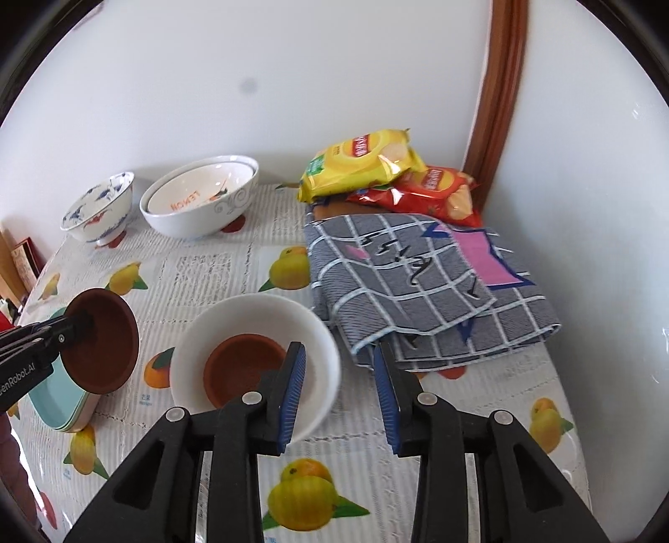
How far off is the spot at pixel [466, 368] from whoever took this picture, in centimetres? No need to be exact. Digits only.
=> 23
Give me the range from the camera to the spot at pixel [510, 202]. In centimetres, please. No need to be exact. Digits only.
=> 42
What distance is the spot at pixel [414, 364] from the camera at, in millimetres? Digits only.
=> 214
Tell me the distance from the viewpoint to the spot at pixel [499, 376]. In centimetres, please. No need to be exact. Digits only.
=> 22
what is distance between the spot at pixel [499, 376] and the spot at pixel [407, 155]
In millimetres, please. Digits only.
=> 290
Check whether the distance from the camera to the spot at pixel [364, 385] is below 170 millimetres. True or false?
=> False
